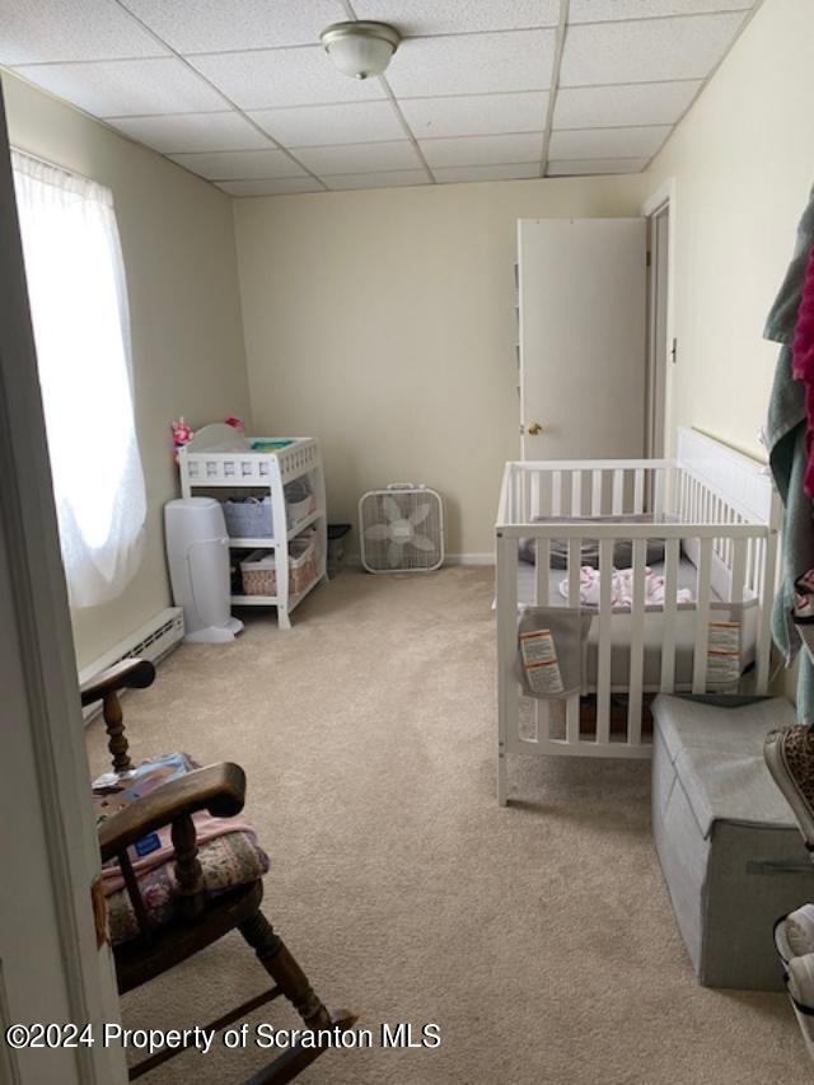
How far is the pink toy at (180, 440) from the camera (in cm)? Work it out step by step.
Endpoints: (173, 421), (177, 464)
Actual span ≈ 20.8 cm
Span in the image = sqrt((177 - 173)^2 + (464 - 421)^2) = 43 px
Focal length ≈ 810 px
Distance from the camera = focal length * actual span / span in the image = 810 * 20.8 / 43 = 391.8 cm
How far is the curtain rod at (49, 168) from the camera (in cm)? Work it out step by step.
Endpoints: (11, 153), (95, 188)
Actual span ≈ 33.3 cm
Span in the image = sqrt((95 - 11)^2 + (188 - 153)^2) = 91 px
Distance from the camera = focal length * actual span / span in the image = 810 * 33.3 / 91 = 296.4 cm
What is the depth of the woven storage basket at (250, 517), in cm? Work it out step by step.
Endpoints: (224, 515), (272, 515)
Actual span ≈ 23.8 cm
Span in the image = 272 - 224 = 48 px
Distance from the camera = focal length * actual span / span in the image = 810 * 23.8 / 48 = 401.6 cm
